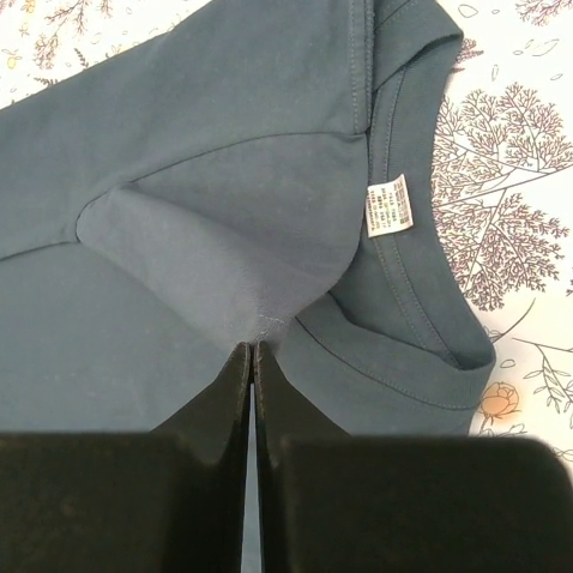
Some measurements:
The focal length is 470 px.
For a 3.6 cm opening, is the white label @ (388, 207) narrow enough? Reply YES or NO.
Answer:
YES
